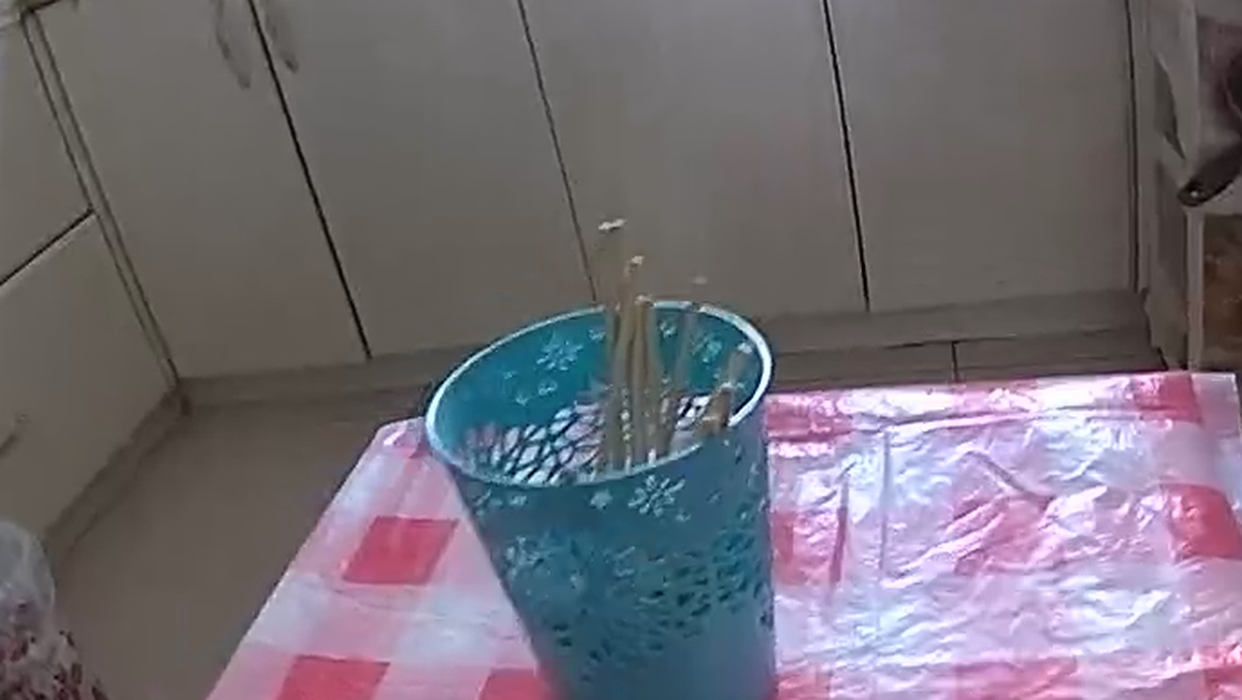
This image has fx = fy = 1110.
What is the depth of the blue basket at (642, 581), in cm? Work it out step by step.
True size ≈ 10.7 cm
Opposite edges: (478, 535), (768, 531)
Size in the image = √((768 − 478)² + (535 − 531)²) = 290 px
Depth = focal length × true size / size in the image = 1110 × 10.7 / 290 = 41.0 cm
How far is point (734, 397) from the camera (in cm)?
42.5
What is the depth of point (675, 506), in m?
0.374
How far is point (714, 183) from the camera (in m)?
1.361
